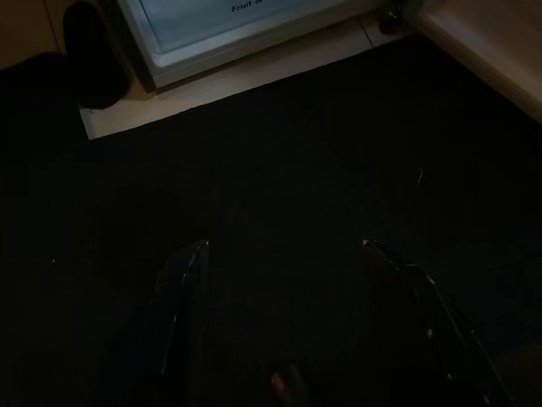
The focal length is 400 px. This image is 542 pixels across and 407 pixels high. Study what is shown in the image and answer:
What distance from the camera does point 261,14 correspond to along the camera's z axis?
2.151ft

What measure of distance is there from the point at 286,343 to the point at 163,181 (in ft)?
1.092

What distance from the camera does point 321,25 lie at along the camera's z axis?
0.723 meters

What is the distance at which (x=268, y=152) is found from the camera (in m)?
0.703

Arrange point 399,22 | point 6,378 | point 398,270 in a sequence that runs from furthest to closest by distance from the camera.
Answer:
point 399,22, point 6,378, point 398,270

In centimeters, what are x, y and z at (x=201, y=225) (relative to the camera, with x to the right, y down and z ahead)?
(-11.4, 3.7, 66.6)

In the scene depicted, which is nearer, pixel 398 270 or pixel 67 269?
pixel 398 270

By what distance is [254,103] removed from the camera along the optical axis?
0.725 metres

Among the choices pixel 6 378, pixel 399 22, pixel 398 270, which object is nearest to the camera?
pixel 398 270

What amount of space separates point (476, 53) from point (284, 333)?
54.4 centimetres

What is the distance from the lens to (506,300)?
0.639 m

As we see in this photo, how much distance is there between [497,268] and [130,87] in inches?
27.30

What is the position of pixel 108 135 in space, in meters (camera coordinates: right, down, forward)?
(-0.283, -0.117, 0.698)

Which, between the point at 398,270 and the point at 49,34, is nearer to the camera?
the point at 398,270

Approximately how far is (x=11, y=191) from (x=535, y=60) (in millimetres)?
857

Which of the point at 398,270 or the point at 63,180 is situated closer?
the point at 398,270

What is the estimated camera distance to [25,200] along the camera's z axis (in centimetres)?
66.0

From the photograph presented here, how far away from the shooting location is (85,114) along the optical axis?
70.5 cm

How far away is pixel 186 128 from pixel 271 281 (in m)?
0.303

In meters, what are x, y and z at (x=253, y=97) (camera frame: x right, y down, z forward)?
(-0.032, -0.190, 0.727)

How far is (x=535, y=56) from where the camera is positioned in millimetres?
613

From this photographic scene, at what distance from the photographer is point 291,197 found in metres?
0.683

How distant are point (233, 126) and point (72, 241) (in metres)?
0.329
